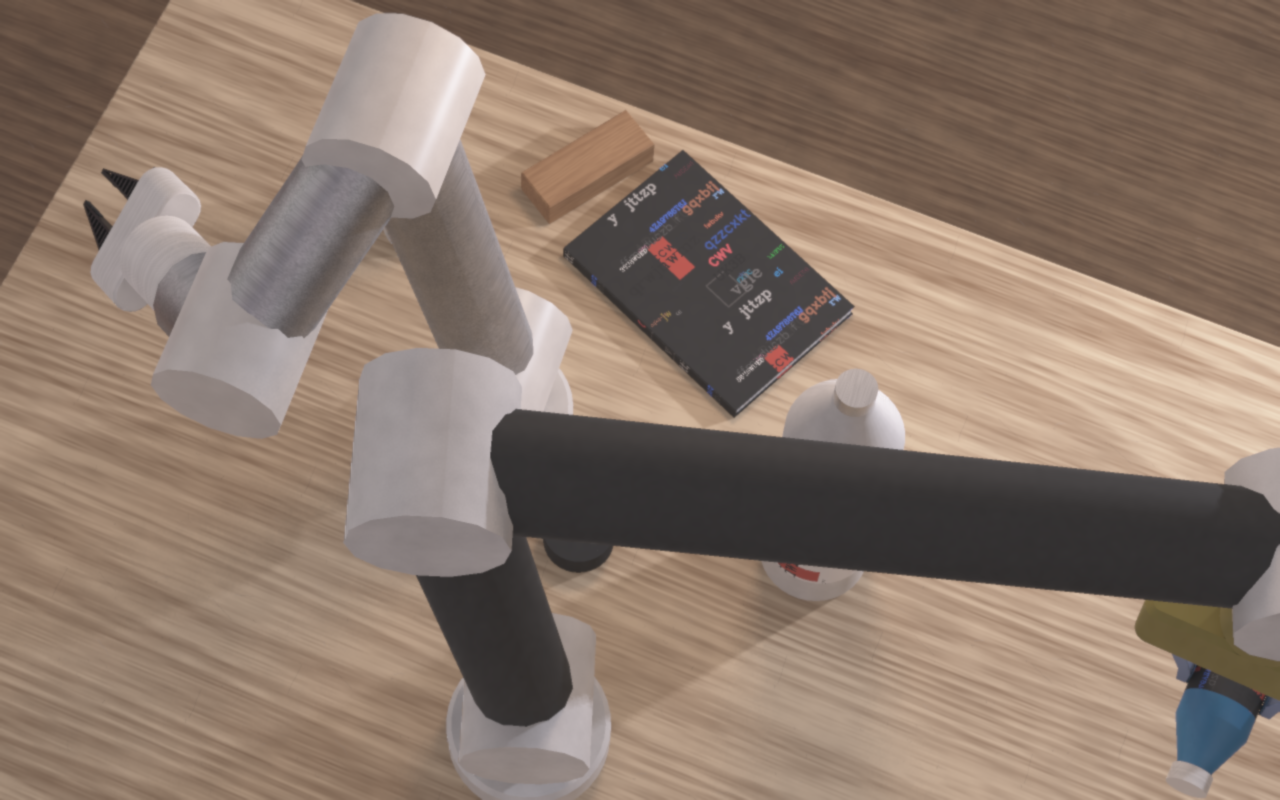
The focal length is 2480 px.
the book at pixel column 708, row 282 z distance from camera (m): 2.1
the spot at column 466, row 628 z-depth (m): 1.6
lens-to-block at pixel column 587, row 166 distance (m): 2.1
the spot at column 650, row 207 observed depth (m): 2.1
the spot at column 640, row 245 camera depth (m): 2.1
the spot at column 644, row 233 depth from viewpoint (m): 2.1
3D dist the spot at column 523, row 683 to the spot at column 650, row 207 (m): 0.5
